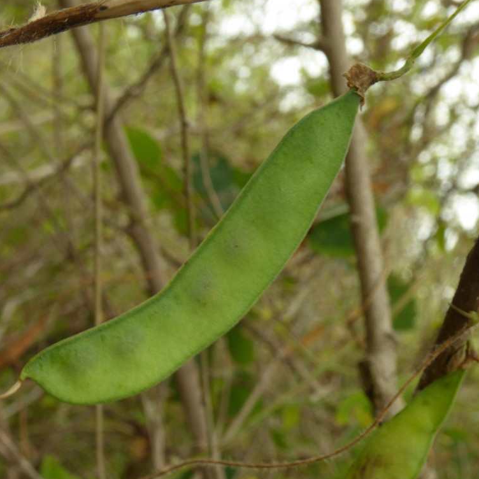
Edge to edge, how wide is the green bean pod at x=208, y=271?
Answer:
approx. 1.3 centimeters
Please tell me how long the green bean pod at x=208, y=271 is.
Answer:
approx. 7.1 centimeters
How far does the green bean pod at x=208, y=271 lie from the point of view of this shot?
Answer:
approx. 17.8 centimeters
